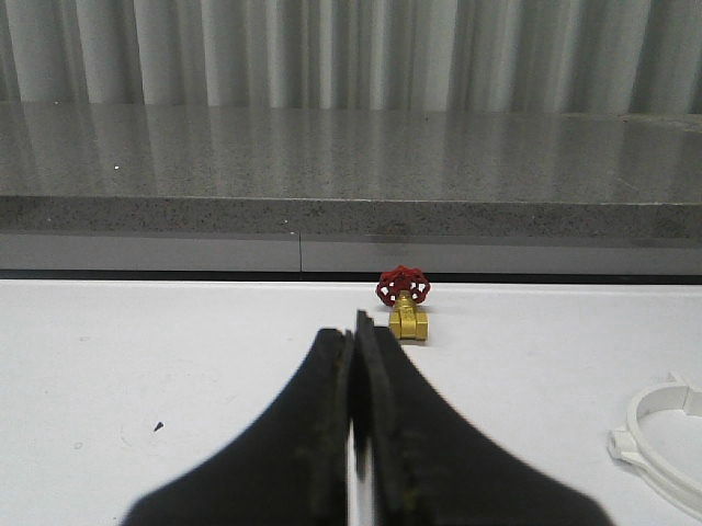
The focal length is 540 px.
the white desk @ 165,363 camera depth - 46 cm
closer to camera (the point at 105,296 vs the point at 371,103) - the point at 105,296
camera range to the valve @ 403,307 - 49 cm
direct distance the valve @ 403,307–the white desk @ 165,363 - 21 cm
